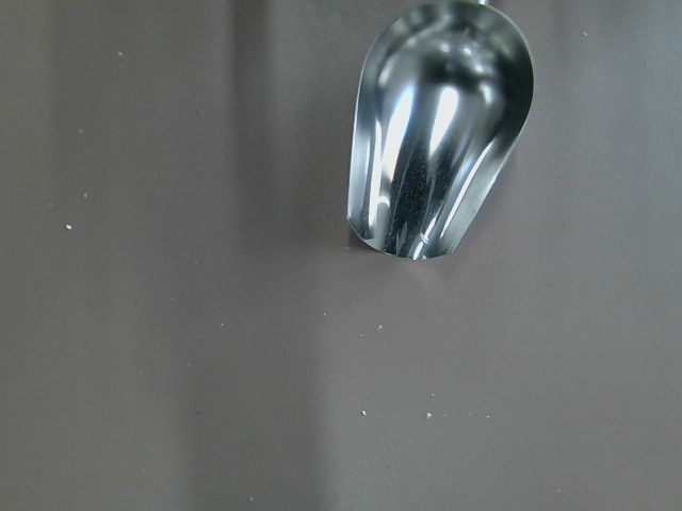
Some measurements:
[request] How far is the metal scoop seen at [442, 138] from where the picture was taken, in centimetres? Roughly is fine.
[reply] about 29cm
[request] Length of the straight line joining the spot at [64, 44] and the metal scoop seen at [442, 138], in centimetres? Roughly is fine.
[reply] about 25cm
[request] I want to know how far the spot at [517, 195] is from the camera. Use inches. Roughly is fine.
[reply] about 12in
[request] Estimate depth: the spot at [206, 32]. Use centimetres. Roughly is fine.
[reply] about 32cm
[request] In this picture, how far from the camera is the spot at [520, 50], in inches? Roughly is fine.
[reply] about 11in
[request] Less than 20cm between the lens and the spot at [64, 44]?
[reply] no
